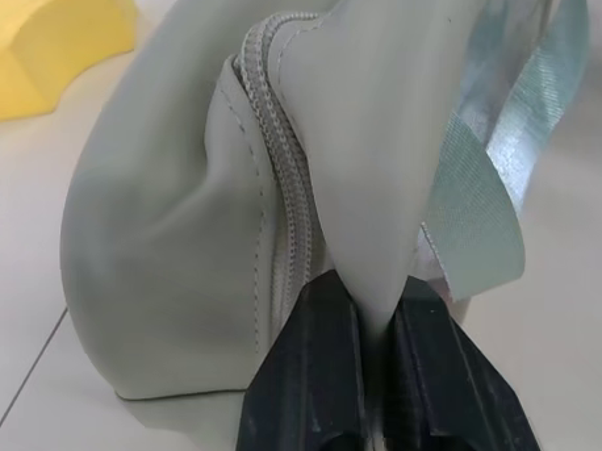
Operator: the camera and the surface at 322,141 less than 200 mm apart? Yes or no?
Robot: yes
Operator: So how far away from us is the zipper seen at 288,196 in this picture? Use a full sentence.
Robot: The distance from the camera to the zipper seen at 288,196 is 94 mm.
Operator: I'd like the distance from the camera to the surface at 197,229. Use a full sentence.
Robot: From the viewpoint of this photo, the surface at 197,229 is 103 mm away.
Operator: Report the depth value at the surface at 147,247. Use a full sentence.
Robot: Seen from the camera, the surface at 147,247 lies at a depth of 105 mm.
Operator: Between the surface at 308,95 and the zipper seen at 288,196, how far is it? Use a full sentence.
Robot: The zipper seen at 288,196 and the surface at 308,95 are 19 mm apart.
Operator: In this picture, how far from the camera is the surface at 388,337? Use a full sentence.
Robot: The depth of the surface at 388,337 is 75 mm.
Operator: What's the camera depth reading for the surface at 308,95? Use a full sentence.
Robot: Measured from the camera, the surface at 308,95 is 83 mm away.
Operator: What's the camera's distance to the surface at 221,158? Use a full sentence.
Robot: In this image, the depth of the surface at 221,158 is roughly 97 mm.
